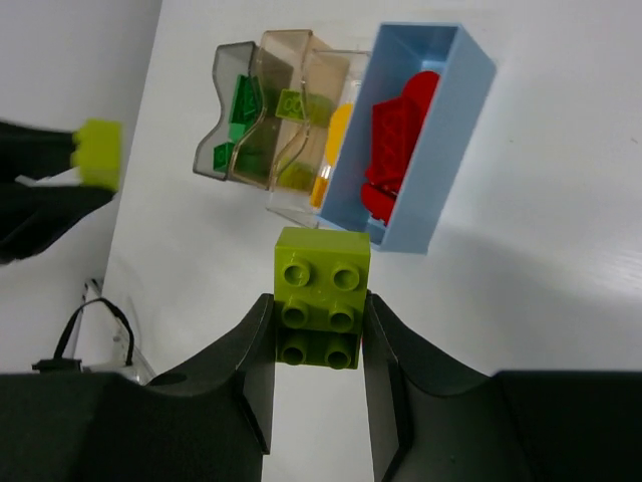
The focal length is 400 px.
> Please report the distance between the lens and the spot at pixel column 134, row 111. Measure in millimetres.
I'd estimate 872 mm.
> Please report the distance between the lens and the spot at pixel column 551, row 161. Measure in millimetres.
288 mm from the camera.
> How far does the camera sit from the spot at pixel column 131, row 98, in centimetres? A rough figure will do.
Roughly 86 cm.
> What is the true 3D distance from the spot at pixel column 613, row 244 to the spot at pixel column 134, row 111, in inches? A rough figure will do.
My estimate is 36 in.
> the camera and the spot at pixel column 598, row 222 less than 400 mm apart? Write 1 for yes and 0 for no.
1
